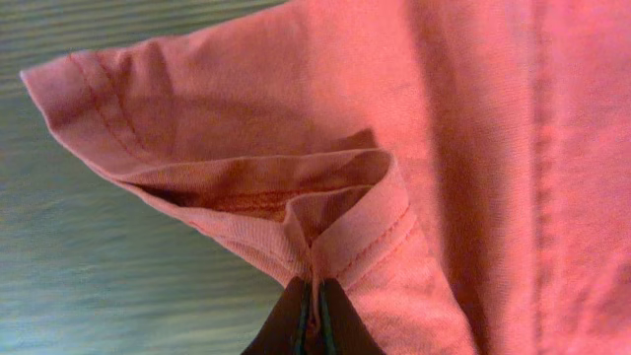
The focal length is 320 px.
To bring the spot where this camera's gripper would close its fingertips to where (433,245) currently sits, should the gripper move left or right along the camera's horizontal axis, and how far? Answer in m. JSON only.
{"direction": "right", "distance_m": 0.044}

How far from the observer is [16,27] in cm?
10.4

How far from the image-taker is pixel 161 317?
0.105 metres

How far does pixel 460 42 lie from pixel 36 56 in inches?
5.63

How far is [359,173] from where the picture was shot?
112mm

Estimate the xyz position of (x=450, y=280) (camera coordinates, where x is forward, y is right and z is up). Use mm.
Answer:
(116, 50, -38)

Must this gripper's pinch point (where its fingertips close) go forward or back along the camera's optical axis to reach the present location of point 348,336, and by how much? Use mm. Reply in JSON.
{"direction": "back", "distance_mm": 35}

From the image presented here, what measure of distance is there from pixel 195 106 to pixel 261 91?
0.92 inches

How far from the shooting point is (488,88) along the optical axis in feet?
0.368

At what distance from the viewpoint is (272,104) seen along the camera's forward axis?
0.112 metres

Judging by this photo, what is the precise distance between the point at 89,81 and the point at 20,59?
2.3 centimetres

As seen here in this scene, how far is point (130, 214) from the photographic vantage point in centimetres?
10.5

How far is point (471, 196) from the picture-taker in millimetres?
115

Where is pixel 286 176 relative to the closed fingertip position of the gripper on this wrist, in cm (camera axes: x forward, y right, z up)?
(1.5, -0.9, 3.5)

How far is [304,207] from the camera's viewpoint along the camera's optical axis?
109 mm

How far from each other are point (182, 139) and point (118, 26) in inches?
1.67

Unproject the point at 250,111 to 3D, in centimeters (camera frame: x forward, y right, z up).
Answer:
(11.2, -2.2, 2.2)

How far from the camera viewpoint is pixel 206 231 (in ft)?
0.343

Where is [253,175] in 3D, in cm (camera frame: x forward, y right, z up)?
(11.0, -2.0, 0.0)

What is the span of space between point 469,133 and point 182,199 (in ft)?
0.337

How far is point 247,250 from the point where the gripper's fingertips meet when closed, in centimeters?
2.5

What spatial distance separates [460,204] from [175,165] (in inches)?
3.96
